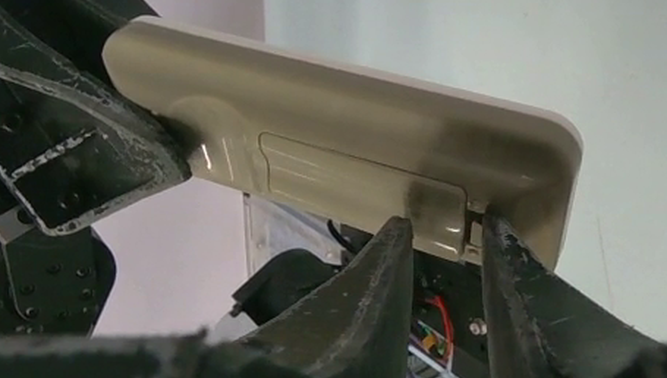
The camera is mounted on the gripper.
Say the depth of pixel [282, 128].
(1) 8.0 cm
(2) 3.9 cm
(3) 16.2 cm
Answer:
(3)
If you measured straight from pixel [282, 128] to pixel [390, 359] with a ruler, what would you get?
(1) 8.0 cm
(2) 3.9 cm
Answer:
(1)
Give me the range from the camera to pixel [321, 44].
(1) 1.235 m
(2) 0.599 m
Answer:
(2)
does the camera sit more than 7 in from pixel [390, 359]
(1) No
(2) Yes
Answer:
(1)
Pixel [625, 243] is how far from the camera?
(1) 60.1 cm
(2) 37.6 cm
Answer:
(2)
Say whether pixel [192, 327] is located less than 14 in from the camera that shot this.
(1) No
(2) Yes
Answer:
(1)
